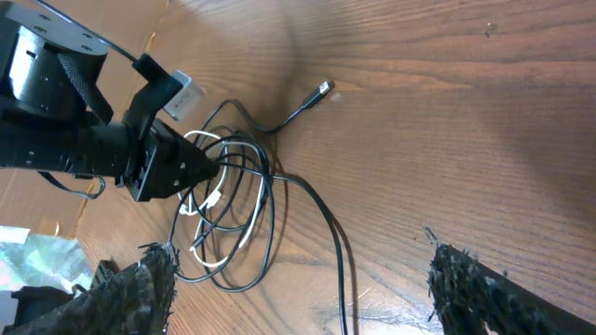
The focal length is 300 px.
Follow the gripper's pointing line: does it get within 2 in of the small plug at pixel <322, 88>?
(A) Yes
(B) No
A
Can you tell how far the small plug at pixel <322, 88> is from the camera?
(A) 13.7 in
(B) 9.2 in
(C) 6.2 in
A
